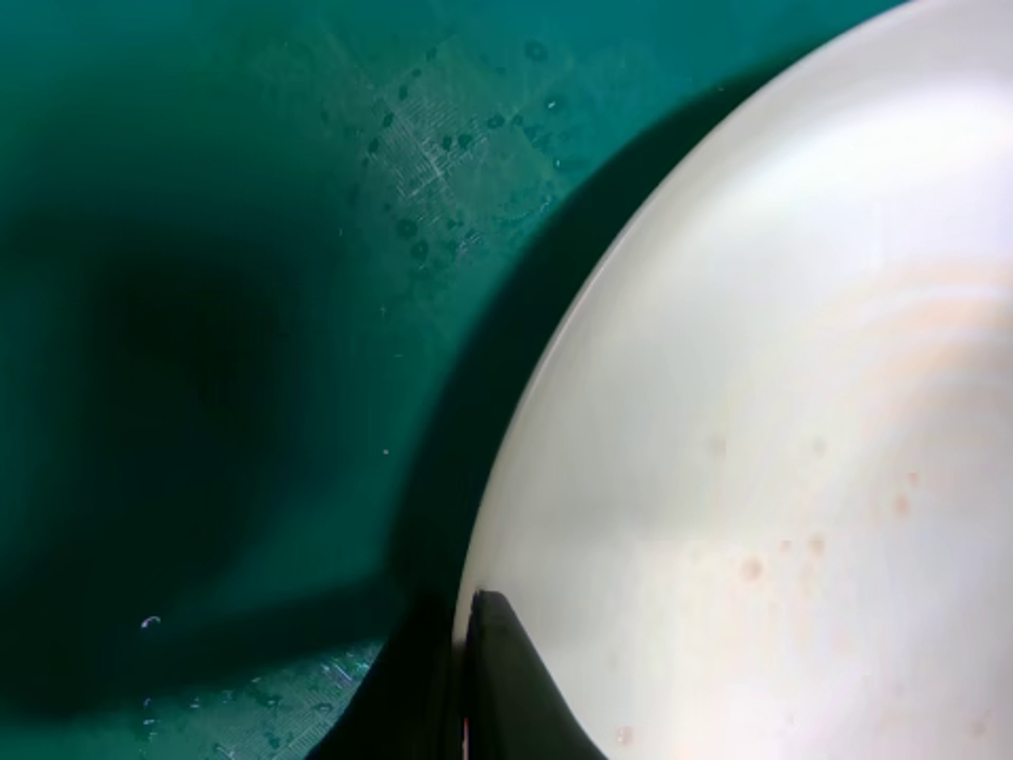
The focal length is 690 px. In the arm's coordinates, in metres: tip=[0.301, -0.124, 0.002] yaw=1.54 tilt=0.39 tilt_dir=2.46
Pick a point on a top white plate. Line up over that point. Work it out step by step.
Top white plate: at (786, 514)
Where the gripper would land: (438, 598)
Error right in the picture: about 0.059 m
Error up in the picture: about 0.010 m
Picture right, in the arm's axes = (cos(yaw), sin(yaw)) = (cos(1.54), sin(1.54)) = (0.031, 1.000)
Picture up, in the arm's axes = (-sin(yaw), cos(yaw)) = (-1.000, 0.031)
Move = error right * picture right + error up * picture up = 0.059 * (0.031, 1.000) + 0.010 * (-1.000, 0.031) = (-0.008, 0.059) m
Target = tip + move = (0.301, -0.124) + (-0.008, 0.059) = (0.293, -0.065) m
Length of the move = sqrt((-0.008)^2 + 0.059^2) = 0.060 m
Already lined up (within 0.02 m)? 0.060 >= 0.02, so no
